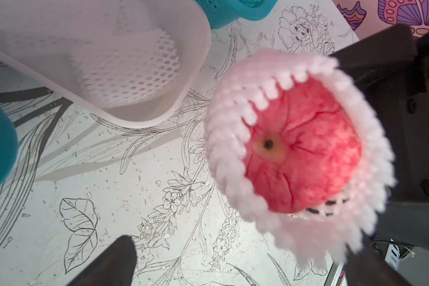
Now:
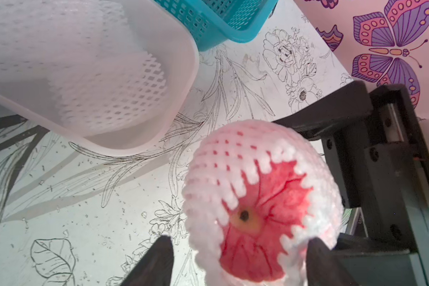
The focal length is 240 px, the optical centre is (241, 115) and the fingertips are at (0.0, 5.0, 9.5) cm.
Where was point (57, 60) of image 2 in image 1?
[78, 36]
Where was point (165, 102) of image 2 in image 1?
[178, 79]
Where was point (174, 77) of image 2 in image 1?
[187, 55]
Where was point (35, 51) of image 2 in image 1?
[58, 28]
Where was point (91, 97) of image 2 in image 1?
[109, 72]
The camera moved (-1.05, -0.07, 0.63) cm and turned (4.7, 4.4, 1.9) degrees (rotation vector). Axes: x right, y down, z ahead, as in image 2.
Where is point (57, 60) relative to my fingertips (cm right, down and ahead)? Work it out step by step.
Match in image 1: (78, 36)
Lens distortion: small
Corrected for the turn = (78, 36) rotated by (-4.7, -4.4, -1.9) degrees = (51, 59)
Parallax in x = 51 - 57 = -6 px, too small to triangulate
Estimated depth ≈ 21.0 cm
Right of the camera ≈ -16.1 cm
Down from the camera ≈ -4.5 cm
Offset = (right, down, depth) - fingertips = (-16.1, -4.5, 21.0) - (0.0, 5.0, 9.5) = (-16.1, -9.5, 11.5) cm
Would closing now pinch that exact spot? no
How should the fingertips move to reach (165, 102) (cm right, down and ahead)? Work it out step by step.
Match in image 1: (178, 79)
Lens distortion: small
Corrected for the turn = (178, 79) rotated by (-4.7, -4.4, -1.9) degrees = (158, 101)
Parallax in x = 158 - 165 = -7 px, too small to triangulate
Estimated depth ≈ 26.5 cm
Right of the camera = (x - centre x) · depth / focal length = (165 - 241) · 26.5 / 240 = -8.4 cm
Down from the camera = (y - centre y) · depth / focal length = (102 - 115) · 26.5 / 240 = -1.4 cm
Offset = (right, down, depth) - fingertips = (-8.4, -1.4, 26.5) - (0.0, 5.0, 9.5) = (-8.4, -6.4, 17.0) cm
Would closing now pinch that exact spot? no
